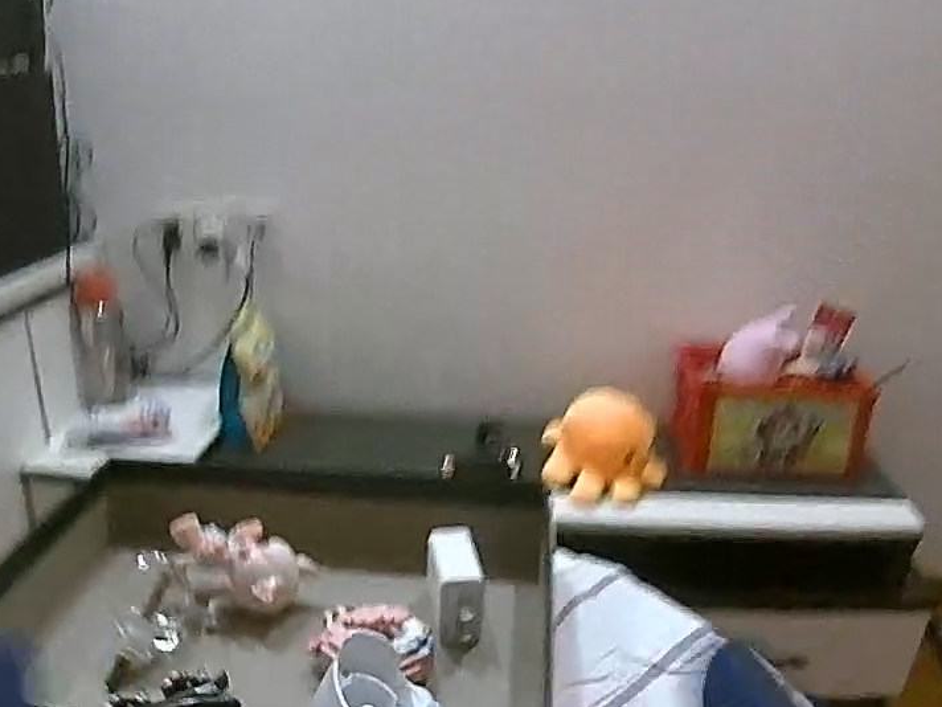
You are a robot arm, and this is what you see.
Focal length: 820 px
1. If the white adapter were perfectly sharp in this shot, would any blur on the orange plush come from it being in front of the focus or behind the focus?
Behind the focus.
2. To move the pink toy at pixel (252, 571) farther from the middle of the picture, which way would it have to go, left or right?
Left.
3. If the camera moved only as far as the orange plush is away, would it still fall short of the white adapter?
No.
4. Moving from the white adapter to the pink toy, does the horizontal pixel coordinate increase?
No.
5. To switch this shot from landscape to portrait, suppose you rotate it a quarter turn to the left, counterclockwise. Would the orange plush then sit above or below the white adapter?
Above.
